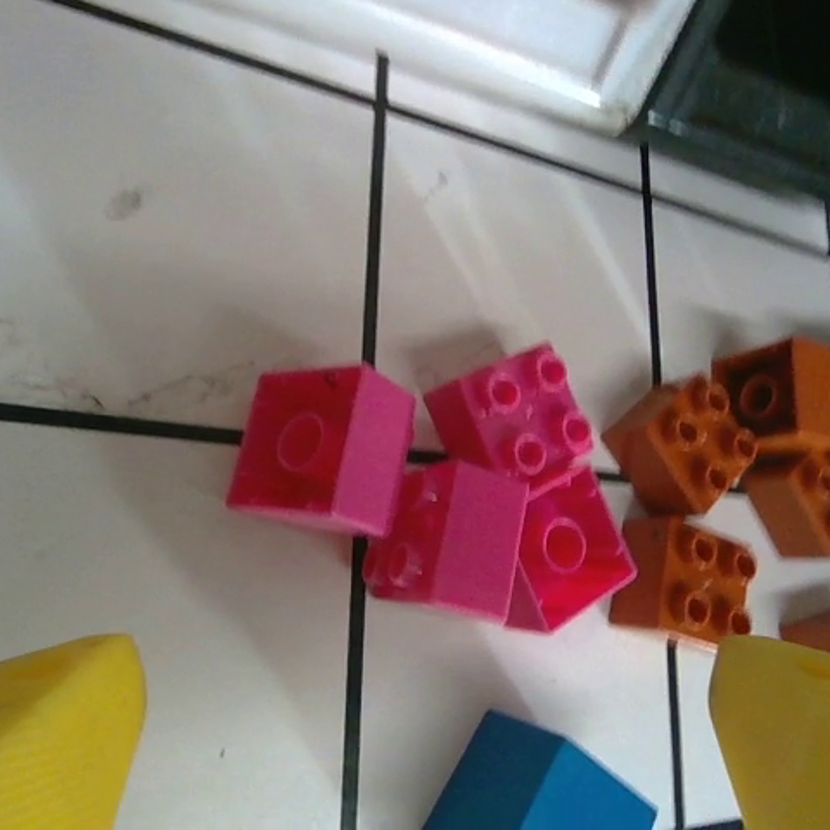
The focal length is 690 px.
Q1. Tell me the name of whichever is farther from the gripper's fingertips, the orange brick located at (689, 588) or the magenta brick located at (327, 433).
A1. orange brick

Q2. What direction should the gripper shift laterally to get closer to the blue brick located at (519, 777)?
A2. right

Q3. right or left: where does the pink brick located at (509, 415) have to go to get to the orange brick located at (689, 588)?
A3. right

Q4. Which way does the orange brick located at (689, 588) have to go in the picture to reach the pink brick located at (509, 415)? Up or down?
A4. up

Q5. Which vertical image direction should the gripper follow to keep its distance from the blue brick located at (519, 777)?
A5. up

